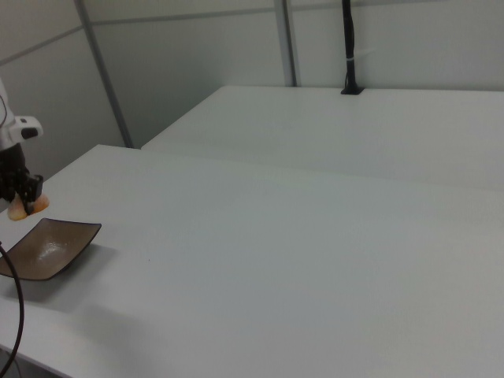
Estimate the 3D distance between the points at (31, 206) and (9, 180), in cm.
8.1
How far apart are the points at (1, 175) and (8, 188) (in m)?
0.040
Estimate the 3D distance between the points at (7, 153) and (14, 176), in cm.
6.4
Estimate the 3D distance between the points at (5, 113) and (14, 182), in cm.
17.7
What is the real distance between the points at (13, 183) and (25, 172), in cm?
3.4
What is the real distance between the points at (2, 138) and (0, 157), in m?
0.043
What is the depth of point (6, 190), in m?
1.056
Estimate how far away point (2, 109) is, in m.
0.909
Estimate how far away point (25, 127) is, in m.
0.991
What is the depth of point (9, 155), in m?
0.993
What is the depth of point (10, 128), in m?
0.970
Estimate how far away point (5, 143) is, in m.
0.972
